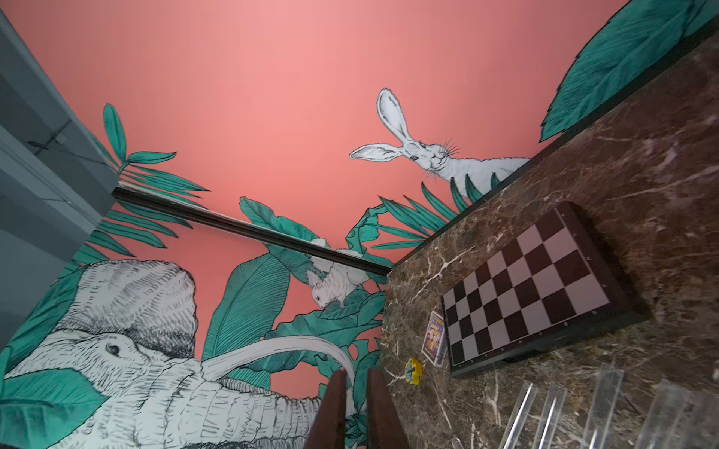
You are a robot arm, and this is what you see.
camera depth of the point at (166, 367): 0.68 m
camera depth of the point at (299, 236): 0.90 m
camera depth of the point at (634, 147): 0.29 m
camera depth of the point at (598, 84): 0.35 m
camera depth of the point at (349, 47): 0.37 m
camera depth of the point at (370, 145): 0.51 m
